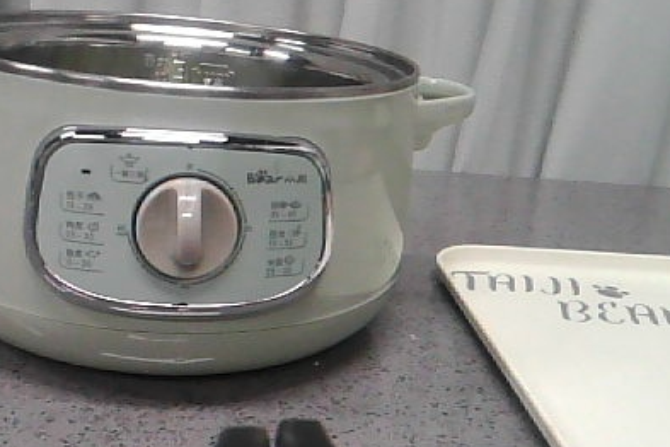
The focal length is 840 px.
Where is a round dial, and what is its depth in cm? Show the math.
Position in the image: (188, 219)
Edges: (135, 228), (239, 228)
Size in pixels = 239 - 135 = 104 px
Actual size ≈ 3.9 cm
Distance from the camera = focal length · actual size / size in pixels = 840 · 3.9 / 104 = 31.5 cm
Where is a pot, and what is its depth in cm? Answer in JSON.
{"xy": [161, 193], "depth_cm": 30.8}
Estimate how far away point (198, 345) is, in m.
0.340
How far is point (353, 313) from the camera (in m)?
0.380
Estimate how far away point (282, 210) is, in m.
0.326
